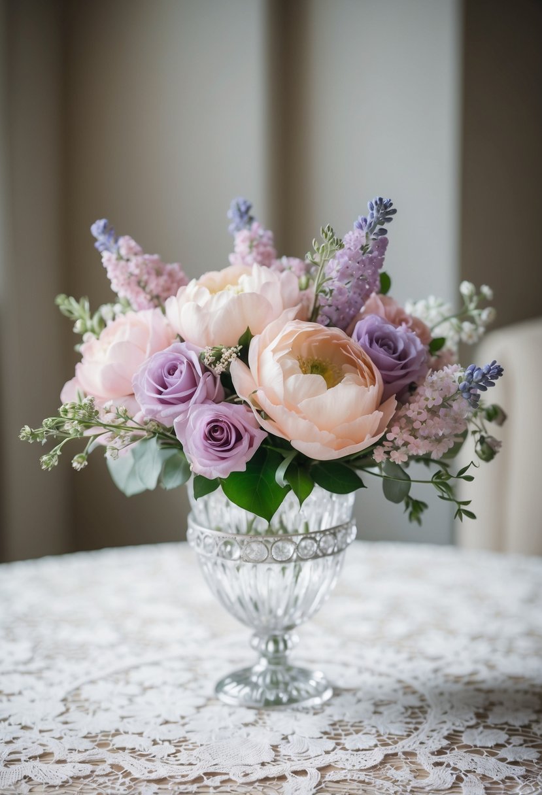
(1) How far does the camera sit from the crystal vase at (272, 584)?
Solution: around 0.914 m
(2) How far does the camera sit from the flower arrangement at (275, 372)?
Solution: around 0.802 m
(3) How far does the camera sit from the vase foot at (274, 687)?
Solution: around 0.939 m
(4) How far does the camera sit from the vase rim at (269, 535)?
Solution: around 0.901 m
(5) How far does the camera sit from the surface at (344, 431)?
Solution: around 0.804 m
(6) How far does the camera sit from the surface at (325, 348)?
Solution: around 0.836 m
